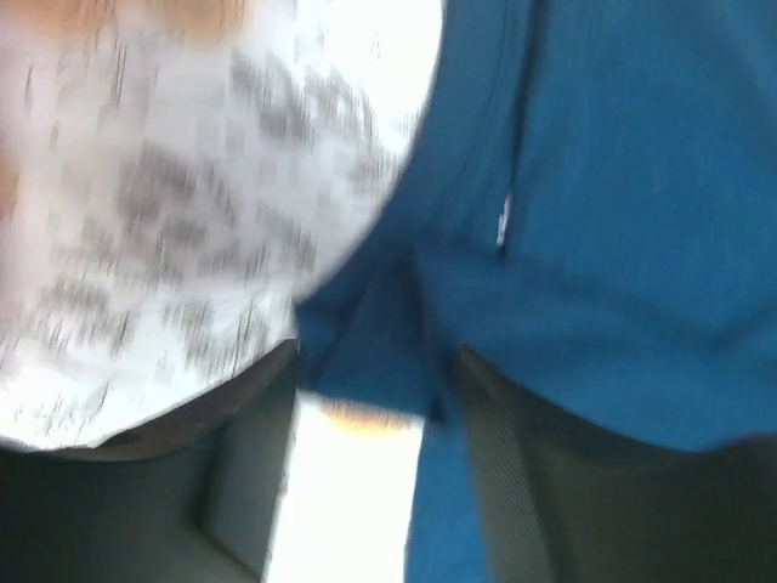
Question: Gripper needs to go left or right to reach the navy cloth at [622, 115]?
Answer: Right.

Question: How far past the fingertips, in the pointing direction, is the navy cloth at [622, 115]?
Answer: ~6.7 cm.

